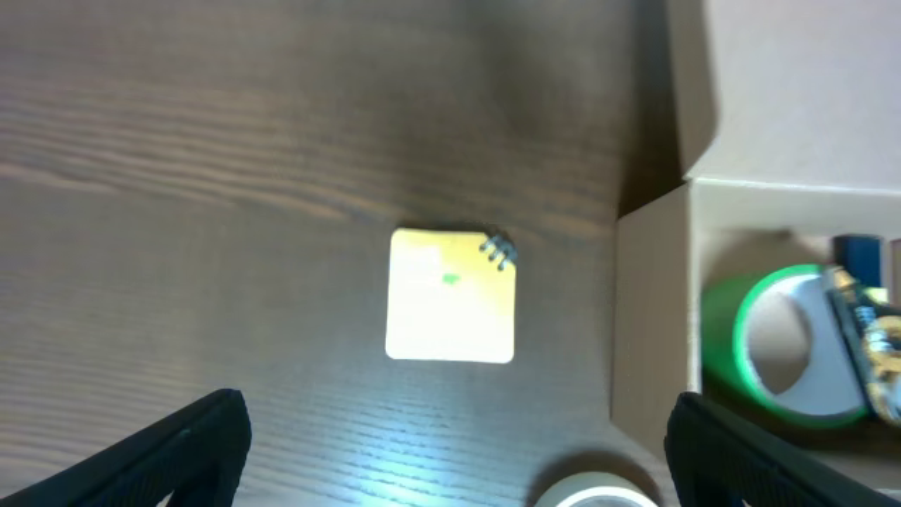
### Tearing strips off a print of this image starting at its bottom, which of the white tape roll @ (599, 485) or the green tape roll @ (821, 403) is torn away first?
the white tape roll

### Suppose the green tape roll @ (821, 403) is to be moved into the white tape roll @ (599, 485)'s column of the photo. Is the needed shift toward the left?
yes

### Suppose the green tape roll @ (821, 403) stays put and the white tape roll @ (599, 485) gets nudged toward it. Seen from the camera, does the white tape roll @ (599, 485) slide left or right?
right

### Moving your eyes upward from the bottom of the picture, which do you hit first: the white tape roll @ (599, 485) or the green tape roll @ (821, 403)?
the white tape roll

